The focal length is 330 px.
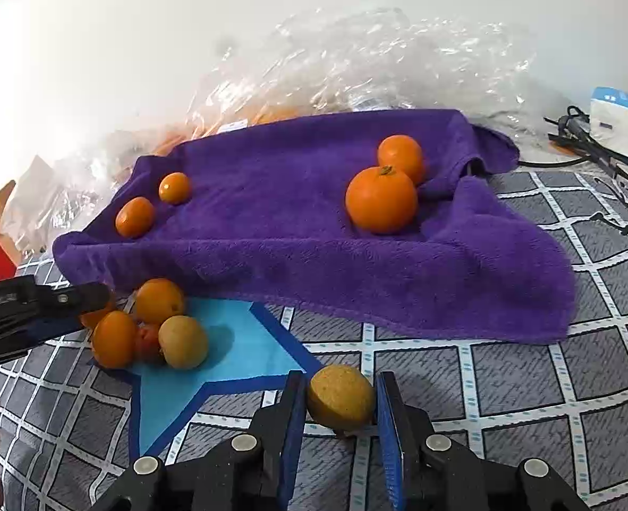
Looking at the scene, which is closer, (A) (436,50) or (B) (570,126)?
(B) (570,126)

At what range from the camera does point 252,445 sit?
7.2cm

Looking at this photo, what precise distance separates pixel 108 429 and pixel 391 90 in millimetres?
374

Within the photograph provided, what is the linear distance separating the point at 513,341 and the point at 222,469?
0.403ft

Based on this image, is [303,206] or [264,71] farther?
[264,71]

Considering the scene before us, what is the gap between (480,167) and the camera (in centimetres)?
19.3

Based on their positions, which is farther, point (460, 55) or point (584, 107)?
point (584, 107)

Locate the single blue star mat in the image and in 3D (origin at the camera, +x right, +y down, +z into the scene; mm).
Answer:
[235, 356], at (-40, 50, 156)

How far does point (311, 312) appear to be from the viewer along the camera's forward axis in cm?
16.4

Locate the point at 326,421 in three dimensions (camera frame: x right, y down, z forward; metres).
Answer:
(0.004, 0.056, 0.100)

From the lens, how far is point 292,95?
0.39m

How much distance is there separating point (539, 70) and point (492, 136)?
0.781 ft

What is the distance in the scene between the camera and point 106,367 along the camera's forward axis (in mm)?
159

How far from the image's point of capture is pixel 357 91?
1.066 feet

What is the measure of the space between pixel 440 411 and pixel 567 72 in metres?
0.49

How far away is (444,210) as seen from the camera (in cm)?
18.1

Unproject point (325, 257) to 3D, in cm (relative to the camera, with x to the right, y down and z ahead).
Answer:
(0.5, 0.1, 14.2)

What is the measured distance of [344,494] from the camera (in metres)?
0.09
